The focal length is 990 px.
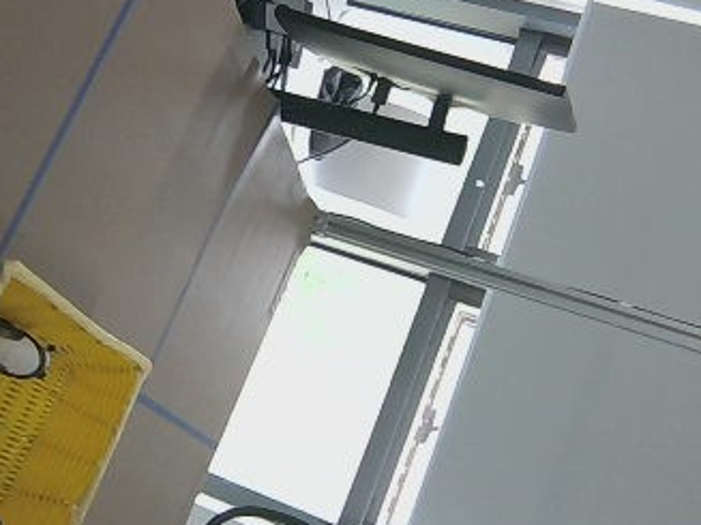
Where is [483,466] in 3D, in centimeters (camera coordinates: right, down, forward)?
(32.9, 50.9, 254.7)

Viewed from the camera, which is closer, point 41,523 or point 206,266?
point 41,523

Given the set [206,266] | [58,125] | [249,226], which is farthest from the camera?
[249,226]

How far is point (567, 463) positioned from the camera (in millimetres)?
2531

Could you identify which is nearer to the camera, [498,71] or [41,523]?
[41,523]

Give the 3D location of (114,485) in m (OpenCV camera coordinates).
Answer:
(-0.272, 0.258, 1.137)

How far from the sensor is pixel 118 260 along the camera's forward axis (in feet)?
3.147

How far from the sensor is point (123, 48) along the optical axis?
0.836 meters

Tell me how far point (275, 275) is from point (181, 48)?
592 millimetres

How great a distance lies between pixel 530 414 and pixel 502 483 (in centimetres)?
18.6

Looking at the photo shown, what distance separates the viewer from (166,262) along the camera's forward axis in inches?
42.15

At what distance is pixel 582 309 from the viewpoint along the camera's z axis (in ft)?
4.981

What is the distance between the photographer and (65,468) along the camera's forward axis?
2.923 feet

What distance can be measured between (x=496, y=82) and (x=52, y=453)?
571mm

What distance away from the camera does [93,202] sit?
874 millimetres

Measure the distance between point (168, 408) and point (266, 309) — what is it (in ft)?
1.001

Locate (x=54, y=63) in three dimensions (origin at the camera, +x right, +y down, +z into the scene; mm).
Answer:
(-227, -153, 743)

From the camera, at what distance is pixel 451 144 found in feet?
4.219

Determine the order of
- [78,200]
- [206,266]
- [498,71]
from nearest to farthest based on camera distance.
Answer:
[78,200] → [498,71] → [206,266]

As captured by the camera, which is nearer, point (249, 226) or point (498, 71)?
point (498, 71)

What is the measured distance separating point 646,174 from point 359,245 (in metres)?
1.541

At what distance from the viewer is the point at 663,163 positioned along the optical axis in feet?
9.405

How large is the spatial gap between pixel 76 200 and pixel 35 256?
0.214 ft
